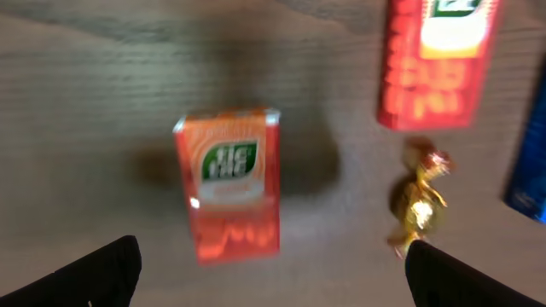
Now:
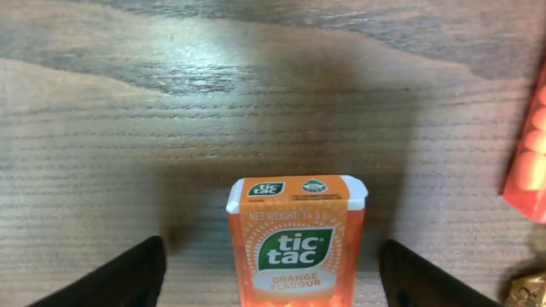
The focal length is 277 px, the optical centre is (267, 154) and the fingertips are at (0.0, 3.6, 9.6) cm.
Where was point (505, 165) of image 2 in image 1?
[377, 98]
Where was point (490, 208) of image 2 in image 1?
[374, 134]
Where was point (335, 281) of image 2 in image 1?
[264, 187]
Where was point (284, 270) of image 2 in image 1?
[223, 181]
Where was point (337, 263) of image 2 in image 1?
[263, 171]
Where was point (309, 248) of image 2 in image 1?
[240, 159]
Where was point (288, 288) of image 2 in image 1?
[227, 196]
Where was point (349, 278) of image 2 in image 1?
[275, 183]
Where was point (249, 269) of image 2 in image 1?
[195, 180]
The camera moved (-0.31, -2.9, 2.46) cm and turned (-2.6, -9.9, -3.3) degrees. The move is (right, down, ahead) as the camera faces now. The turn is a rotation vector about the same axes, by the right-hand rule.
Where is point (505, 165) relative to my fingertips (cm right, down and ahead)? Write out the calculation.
In image 1: (377, 98)
Lens distortion: small
Without the rotation = (377, 98) rotated by (2.6, 9.9, 3.3) degrees = (443, 88)
Disparity in y = 88 - 165 = -77 px
Pixels from centre = 88 - 154 = -66 px
Depth = (focal length * move down - pixels from centre * move ahead) / disparity = (277 * (-2.9) - (-66) * 2.46) / (-77) = (-803.3 - (-162.36)) / (-77) = -640.94 / (-77) = 8.3 cm
Right of the camera = (x - centre x) * depth / focal length = (505 - 267) * 8.3 / 277 = 7.1 cm
Down from the camera = (y - centre y) * depth / focal length = (165 - 154) * 8.3 / 277 = 0.3 cm
From the fingertips = (right, down, depth) - fingertips = (7.1, 0.3, 8.3) - (0.0, 3.6, 9.6) = (7.1, -3.3, -1.3) cm
If I closed now, would that point be between the fingertips? no
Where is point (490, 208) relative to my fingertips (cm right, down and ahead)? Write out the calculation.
In image 1: (374, 134)
Lens distortion: small
Without the rotation = (374, 134) rotated by (2.6, 9.9, 3.3) degrees = (436, 127)
Disparity in y = 127 - 208 = -81 px
Pixels from centre = 127 - 154 = -27 px
Depth = (focal length * move down - pixels from centre * move ahead) / disparity = (277 * (-2.9) - (-27) * 2.46) / (-81) = (-803.3 - (-66.42)) / (-81) = -736.88 / (-81) = 9.1 cm
Right of the camera = (x - centre x) * depth / focal length = (490 - 267) * 9.1 / 277 = 7.3 cm
Down from the camera = (y - centre y) * depth / focal length = (208 - 154) * 9.1 / 277 = 1.8 cm
From the fingertips = (right, down, depth) - fingertips = (7.3, 1.8, 9.1) - (0.0, 3.6, 9.6) = (7.3, -1.8, -0.5) cm
If I closed now, would that point be between the fingertips? no
